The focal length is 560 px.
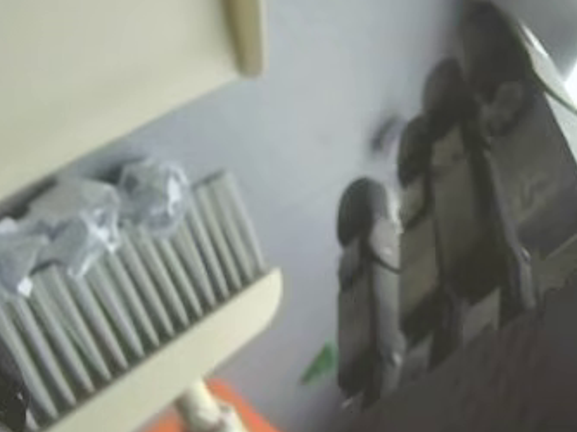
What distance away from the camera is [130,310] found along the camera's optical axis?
0.303 m

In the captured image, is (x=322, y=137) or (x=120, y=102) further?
(x=322, y=137)

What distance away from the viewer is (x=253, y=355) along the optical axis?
19.15 inches

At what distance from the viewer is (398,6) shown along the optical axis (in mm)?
364

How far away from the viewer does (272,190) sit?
0.377 metres

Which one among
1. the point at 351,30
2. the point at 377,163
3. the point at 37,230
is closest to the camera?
the point at 37,230

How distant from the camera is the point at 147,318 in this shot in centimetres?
31.0

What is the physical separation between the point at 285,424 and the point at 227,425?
337 mm

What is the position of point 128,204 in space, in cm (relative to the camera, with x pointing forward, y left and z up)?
(27.6, 7.0, 0.4)

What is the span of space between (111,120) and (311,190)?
17.3 centimetres

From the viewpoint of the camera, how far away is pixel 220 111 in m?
0.308

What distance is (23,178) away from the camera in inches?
9.77

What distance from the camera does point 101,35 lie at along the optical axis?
24.0cm

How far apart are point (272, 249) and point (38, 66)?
0.215 m

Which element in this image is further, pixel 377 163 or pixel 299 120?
pixel 377 163

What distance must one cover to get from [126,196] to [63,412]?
0.356 feet

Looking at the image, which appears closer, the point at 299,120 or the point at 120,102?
the point at 120,102

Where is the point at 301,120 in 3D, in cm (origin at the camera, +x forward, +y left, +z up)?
(35.9, -0.9, 5.9)

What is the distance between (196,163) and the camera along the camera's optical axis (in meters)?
0.315

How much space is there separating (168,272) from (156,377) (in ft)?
0.185

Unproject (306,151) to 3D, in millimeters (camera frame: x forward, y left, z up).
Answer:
(379, -13, 42)

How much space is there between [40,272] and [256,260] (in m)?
0.118

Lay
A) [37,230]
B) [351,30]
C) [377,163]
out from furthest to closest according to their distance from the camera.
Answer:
[377,163] > [351,30] > [37,230]
